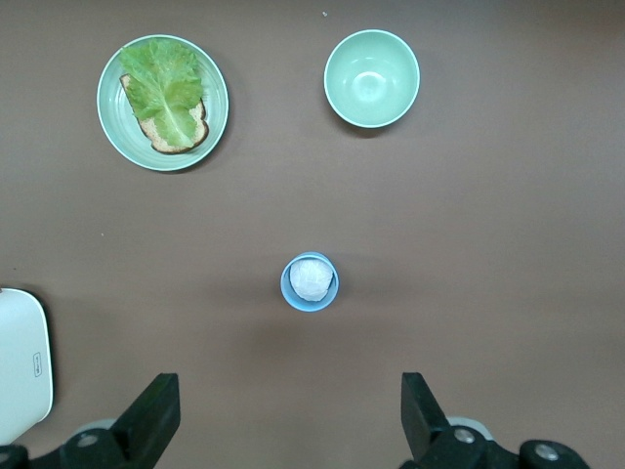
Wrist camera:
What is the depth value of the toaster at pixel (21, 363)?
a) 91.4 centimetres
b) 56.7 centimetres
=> b) 56.7 centimetres
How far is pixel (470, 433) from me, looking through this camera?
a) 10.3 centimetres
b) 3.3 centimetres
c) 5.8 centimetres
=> a) 10.3 centimetres
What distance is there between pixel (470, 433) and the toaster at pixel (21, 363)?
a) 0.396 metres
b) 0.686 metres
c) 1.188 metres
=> b) 0.686 metres
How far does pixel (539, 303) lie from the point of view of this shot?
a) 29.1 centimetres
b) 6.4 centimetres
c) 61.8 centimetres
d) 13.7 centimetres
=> c) 61.8 centimetres
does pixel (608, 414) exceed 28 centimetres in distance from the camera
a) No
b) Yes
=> b) Yes
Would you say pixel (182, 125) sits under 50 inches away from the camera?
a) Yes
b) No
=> a) Yes
